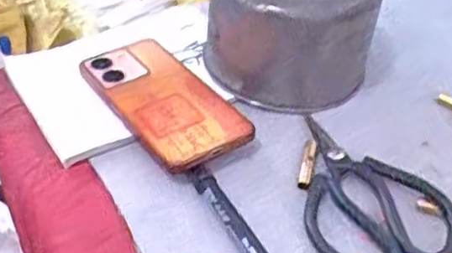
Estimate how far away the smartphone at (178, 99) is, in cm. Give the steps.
Edge pixels: (111, 50), (218, 156)
Real span across the line of sight ≈ 12.2 cm
Span in the image = sqrt((218 - 111)^2 + (156 - 50)^2) = 151 px
Focal length ≈ 650 px
Distance = focal length * real span / span in the image = 650 * 12.2 / 151 = 52.5 cm
